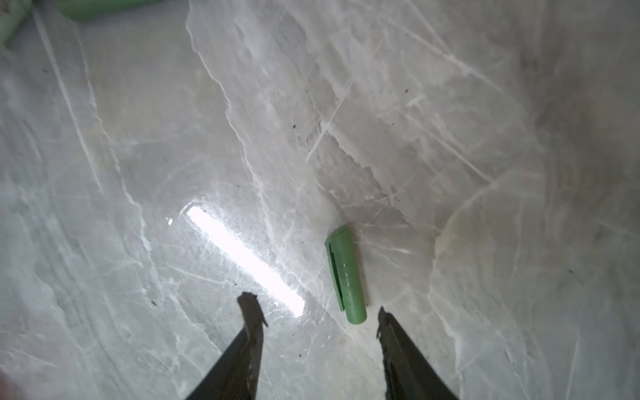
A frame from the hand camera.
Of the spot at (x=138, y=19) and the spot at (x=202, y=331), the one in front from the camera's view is the spot at (x=138, y=19).
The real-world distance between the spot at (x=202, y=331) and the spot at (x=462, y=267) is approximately 18 cm.
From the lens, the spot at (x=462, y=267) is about 14 cm away.
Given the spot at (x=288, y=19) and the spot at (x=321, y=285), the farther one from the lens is the spot at (x=321, y=285).
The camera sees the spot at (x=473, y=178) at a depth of 13 cm.
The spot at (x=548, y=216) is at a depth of 14 cm.
